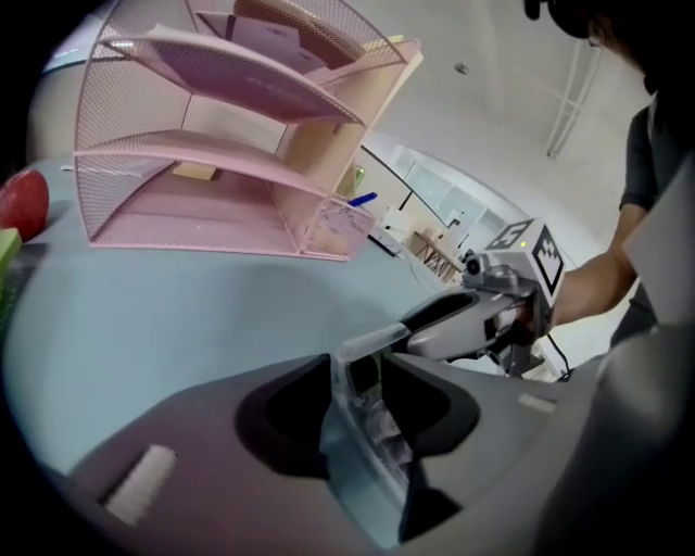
Query: What's the camera depth reading for pixel x=313, y=239?
(A) 14.8 inches (B) 8.6 inches
Result: B
Query: What's the camera depth reading for pixel x=366, y=249?
(A) 9.3 inches (B) 14.0 inches
Result: B
Query: What's the camera depth reading for pixel x=331, y=316?
(A) 6.1 inches (B) 3.0 inches (C) 12.6 inches
Result: A
